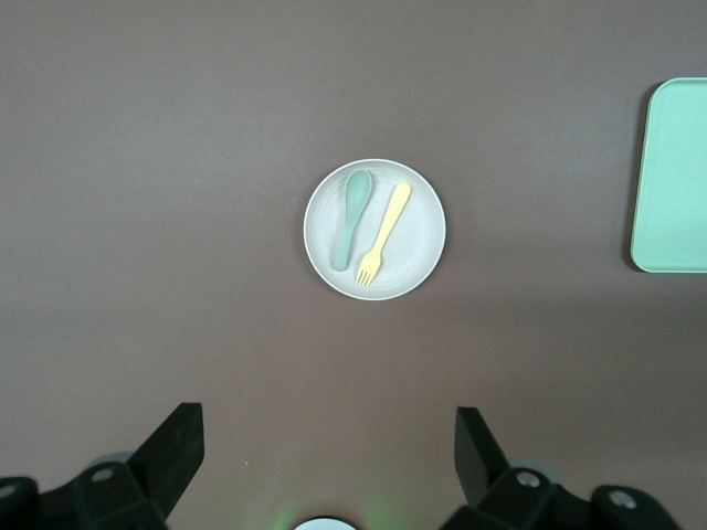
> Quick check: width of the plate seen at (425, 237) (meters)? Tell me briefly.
Edge to edge, the plate seen at (425, 237) spans 0.203 m.
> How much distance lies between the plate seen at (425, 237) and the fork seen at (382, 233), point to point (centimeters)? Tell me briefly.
Going straight from the plate seen at (425, 237) to the fork seen at (382, 233) covers 6.3 cm.
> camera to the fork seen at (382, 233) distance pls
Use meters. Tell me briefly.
Seen from the camera, the fork seen at (382, 233) lies at a depth of 0.618 m.
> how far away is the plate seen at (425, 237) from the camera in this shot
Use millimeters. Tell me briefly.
Looking through the camera, the plate seen at (425, 237) is about 620 mm away.
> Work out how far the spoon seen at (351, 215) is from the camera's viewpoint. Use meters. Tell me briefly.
The range from the camera to the spoon seen at (351, 215) is 0.614 m.
